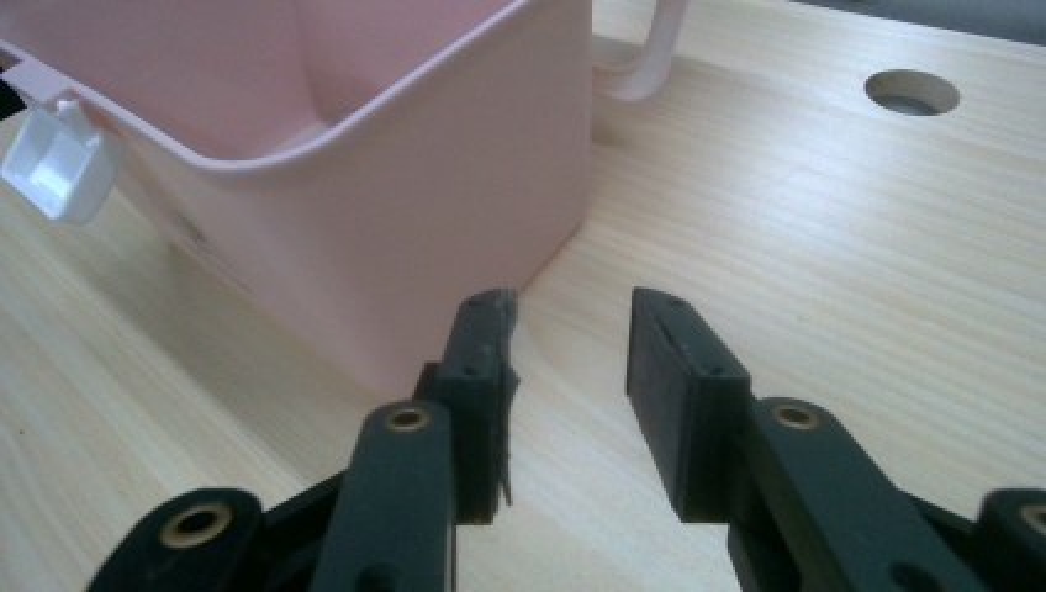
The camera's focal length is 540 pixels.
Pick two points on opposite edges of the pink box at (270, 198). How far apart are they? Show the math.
Physical size ≈ 20.1 cm
Opposite edges: (40, 198), (583, 198)
Size in pixels = 583 − 40 = 543 px
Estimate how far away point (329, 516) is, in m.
0.066
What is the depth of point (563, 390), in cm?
22.3
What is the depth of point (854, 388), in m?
0.211
